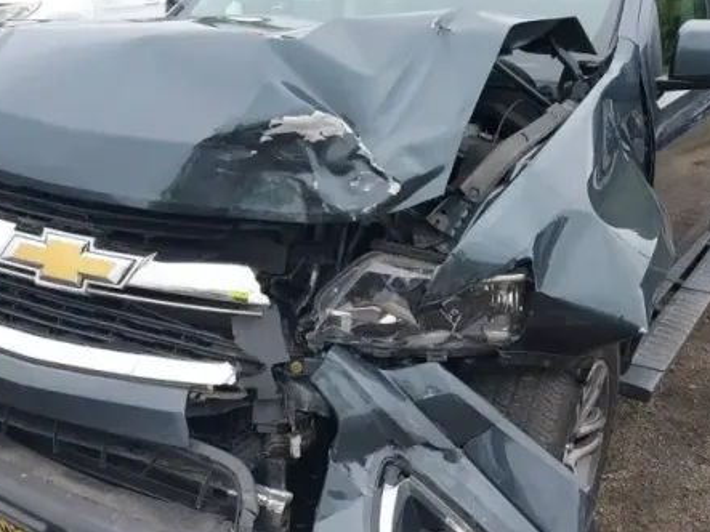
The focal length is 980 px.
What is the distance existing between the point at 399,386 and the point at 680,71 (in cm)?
157

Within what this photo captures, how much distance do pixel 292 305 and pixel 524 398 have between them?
1.99ft

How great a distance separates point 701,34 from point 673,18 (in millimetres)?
657

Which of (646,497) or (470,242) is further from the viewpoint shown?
(646,497)

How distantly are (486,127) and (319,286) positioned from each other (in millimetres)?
741

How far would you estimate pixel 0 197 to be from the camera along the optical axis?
2155 millimetres

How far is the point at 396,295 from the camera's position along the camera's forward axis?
203 centimetres

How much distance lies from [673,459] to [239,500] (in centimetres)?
228

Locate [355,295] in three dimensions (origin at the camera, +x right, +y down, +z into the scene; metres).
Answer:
(0.00, 0.06, 2.05)

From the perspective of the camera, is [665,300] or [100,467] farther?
[665,300]

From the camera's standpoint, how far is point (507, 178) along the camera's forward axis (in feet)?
7.20

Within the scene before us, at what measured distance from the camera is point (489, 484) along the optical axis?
6.34 feet

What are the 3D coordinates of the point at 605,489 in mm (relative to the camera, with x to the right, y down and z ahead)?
(869, 777, 3404)

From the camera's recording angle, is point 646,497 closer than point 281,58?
No

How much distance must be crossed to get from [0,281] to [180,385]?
519mm

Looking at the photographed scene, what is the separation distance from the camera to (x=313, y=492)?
6.66ft

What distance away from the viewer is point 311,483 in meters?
2.04

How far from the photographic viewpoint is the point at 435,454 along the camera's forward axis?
6.33 ft

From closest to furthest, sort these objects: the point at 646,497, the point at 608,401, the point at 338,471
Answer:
1. the point at 338,471
2. the point at 608,401
3. the point at 646,497

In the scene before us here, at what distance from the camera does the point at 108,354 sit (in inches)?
79.7

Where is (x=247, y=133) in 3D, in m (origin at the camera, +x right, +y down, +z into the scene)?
(-0.22, -0.27, 1.99)

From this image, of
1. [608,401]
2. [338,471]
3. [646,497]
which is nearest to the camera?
[338,471]

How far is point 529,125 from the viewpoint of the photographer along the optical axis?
248 centimetres
